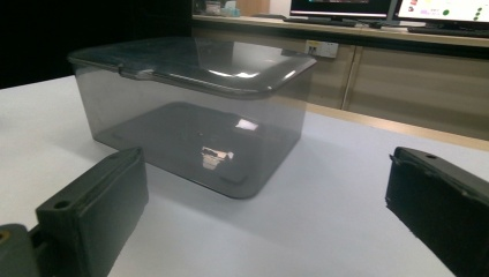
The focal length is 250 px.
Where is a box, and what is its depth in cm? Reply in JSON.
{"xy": [197, 99], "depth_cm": 19.5}
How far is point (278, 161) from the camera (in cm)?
26.8
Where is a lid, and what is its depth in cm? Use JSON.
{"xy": [233, 69], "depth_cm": 20.8}
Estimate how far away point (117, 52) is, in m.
0.25
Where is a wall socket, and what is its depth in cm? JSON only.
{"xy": [318, 49], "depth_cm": 136.0}
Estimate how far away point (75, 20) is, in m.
1.21
